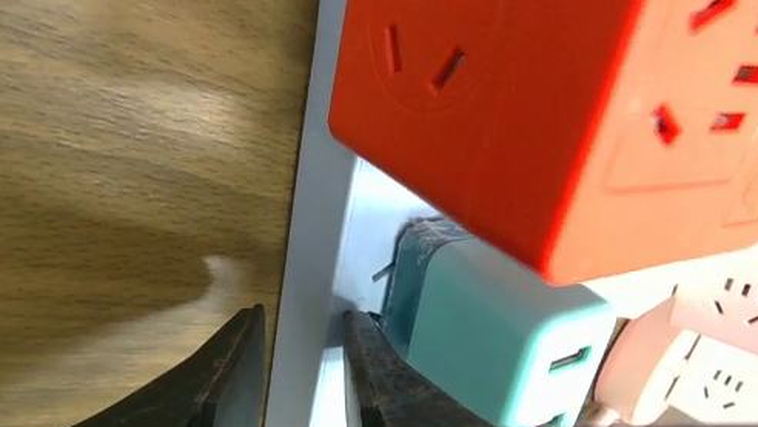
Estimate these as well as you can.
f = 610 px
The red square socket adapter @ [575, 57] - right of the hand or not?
Yep.

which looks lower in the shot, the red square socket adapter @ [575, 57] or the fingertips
The fingertips.

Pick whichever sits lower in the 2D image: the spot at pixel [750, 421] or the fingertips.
The spot at pixel [750, 421].

